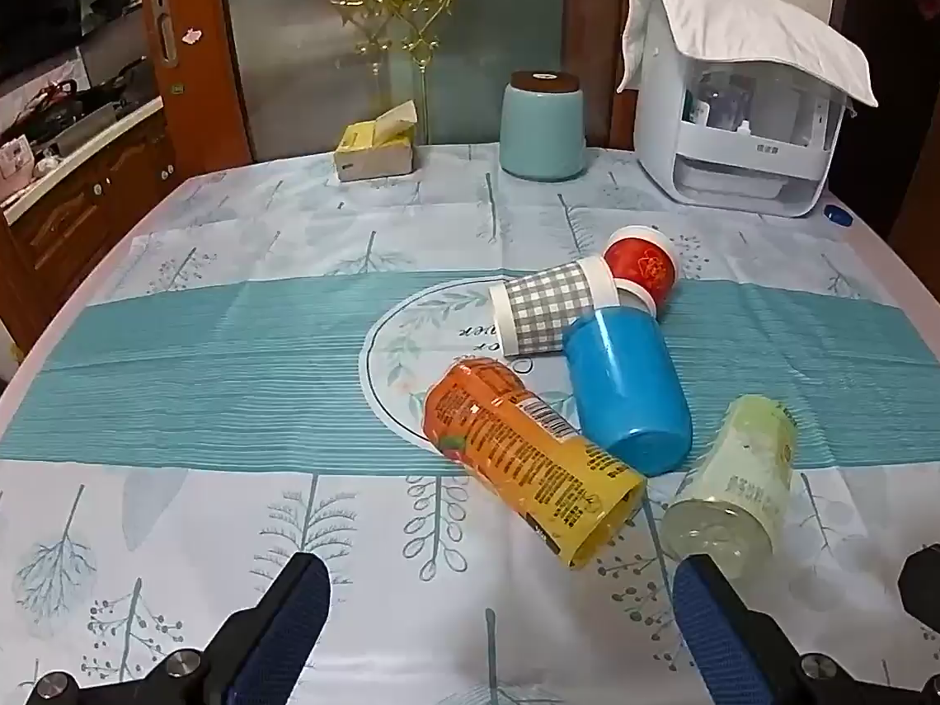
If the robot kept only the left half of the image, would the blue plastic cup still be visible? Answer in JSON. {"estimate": "no"}
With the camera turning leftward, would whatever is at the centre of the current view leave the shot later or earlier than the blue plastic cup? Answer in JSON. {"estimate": "later"}
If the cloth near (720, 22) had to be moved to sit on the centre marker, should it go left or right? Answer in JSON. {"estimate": "left"}
